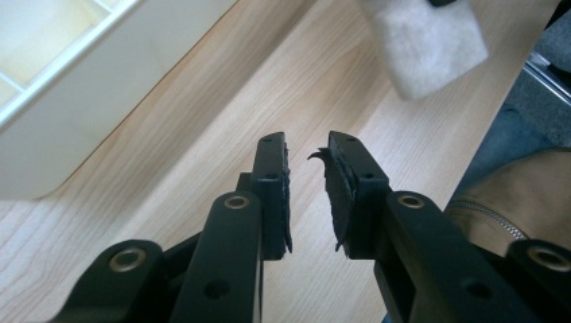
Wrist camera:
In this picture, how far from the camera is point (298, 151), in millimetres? 202 millimetres
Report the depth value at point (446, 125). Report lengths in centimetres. 22.5 centimetres
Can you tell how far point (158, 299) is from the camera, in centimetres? 6.0 centimetres
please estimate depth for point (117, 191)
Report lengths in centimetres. 17.9 centimetres
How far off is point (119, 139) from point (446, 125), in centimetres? 23.4 centimetres
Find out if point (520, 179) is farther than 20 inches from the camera Nope
